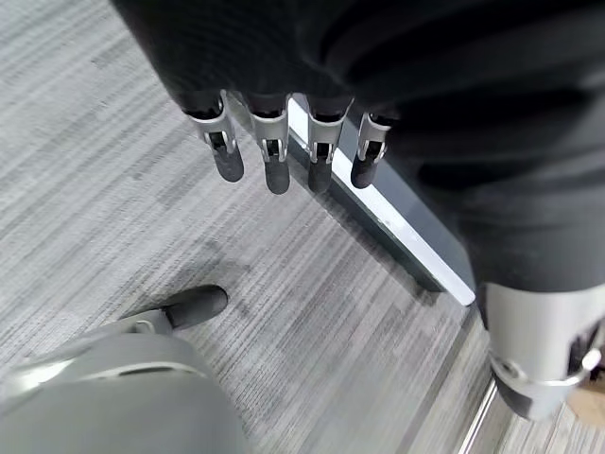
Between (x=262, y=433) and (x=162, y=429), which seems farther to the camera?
(x=262, y=433)

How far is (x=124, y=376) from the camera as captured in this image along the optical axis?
0.220 metres

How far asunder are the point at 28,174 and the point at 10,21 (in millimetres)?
250

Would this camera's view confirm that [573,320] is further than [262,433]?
No

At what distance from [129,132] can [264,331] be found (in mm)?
418

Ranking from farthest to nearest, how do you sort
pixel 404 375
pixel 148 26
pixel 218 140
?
1. pixel 404 375
2. pixel 218 140
3. pixel 148 26

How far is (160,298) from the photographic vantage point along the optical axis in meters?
0.505

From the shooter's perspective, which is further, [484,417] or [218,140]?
[484,417]

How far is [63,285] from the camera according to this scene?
1.518ft

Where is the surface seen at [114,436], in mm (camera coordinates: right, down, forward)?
(-115, 114, 175)

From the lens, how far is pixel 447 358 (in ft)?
2.229

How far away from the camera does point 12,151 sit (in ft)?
1.473

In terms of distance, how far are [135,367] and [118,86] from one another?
19.27 inches

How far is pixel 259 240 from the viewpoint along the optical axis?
0.566 m

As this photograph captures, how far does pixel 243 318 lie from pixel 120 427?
1.188ft

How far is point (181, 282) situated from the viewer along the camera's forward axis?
0.517 metres

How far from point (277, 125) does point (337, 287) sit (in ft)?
1.616

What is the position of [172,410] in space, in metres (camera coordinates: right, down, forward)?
(-0.097, 0.117, 0.210)

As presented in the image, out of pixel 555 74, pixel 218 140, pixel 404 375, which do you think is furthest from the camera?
pixel 404 375

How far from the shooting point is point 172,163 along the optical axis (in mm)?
523

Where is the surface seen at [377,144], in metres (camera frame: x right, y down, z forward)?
(0.035, -0.051, 0.150)

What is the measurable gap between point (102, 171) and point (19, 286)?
211mm

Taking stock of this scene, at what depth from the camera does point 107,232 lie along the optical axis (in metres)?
0.485
